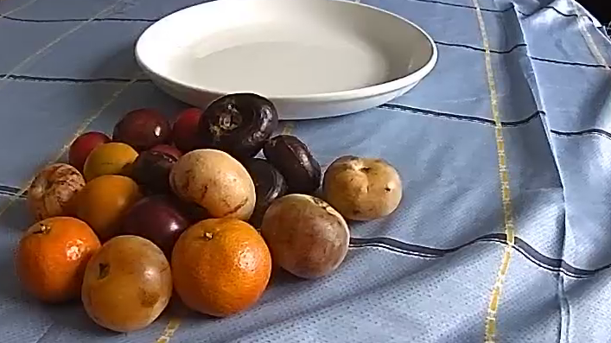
(1) Would swinging the camera left bring the brown fruit at pixel <127, 287> closer to the middle of the image?
Solution: yes
(2) If a detector's box for the orange-brown fruit at pixel <223, 263> landed squarely on the brown fruit at pixel <127, 287>, is the box displaced to the right or left of where it belongs?
Solution: left
